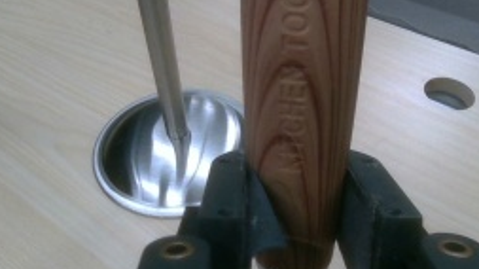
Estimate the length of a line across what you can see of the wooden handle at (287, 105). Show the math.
Actual size ≈ 2.3 cm
Edges: (245, 105), (354, 105)
Size in pixels = 354 − 245 = 109 px
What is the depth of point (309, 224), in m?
0.094
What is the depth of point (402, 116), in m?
0.384
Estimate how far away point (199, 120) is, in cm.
36.8
